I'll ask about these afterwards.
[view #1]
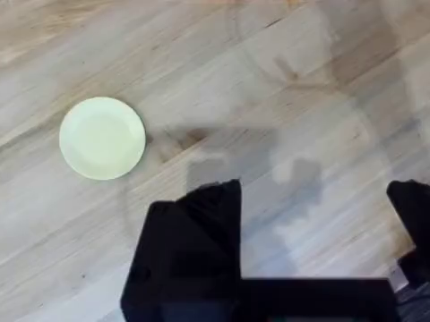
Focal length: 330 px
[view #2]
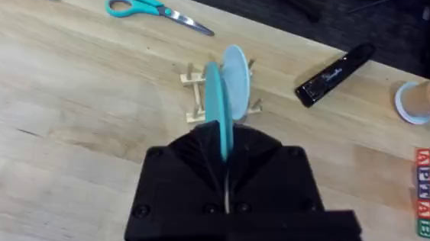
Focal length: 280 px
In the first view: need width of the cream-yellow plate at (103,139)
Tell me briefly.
roughly 11.7cm
